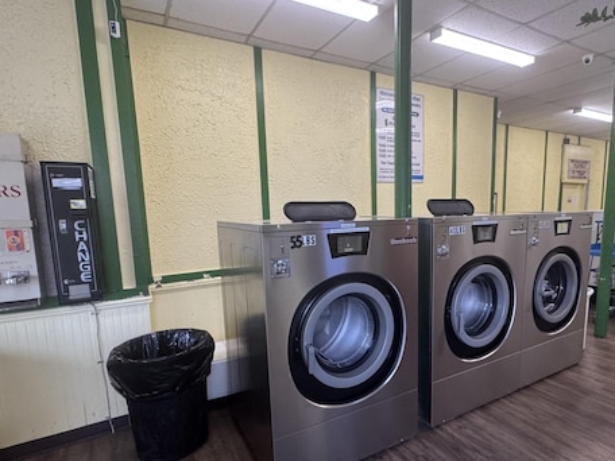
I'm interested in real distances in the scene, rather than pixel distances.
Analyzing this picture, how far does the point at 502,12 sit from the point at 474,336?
7.64 feet

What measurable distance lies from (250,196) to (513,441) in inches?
103

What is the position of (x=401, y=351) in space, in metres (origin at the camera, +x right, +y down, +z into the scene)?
(0.54, 0.69, 1.96)

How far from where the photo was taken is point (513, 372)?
2.39 meters

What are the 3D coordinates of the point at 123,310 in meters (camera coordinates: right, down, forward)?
(-1.16, 0.53, 2.48)

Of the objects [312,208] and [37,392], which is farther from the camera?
[37,392]

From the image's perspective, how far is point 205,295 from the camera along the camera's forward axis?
300 cm

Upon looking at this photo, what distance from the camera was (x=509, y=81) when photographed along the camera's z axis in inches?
151

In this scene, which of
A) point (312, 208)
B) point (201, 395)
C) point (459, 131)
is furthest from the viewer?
point (459, 131)

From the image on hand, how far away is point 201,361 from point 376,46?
9.12 ft

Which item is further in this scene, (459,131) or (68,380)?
(459,131)

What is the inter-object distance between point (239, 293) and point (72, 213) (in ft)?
3.56

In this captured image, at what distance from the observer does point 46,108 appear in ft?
7.87

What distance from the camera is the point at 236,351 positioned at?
2.23m

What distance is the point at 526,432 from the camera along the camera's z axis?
1.99m

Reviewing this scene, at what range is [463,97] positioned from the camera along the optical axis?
4.21m

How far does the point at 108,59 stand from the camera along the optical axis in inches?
100

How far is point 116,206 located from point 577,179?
7.45 metres

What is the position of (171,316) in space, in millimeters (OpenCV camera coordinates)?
(-1010, 669, 2888)

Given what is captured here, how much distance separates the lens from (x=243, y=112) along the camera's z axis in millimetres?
3132

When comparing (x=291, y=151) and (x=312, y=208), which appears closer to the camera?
(x=312, y=208)

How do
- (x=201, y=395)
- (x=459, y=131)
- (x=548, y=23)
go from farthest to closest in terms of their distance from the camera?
(x=459, y=131)
(x=548, y=23)
(x=201, y=395)

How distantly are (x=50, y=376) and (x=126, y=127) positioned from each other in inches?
62.6
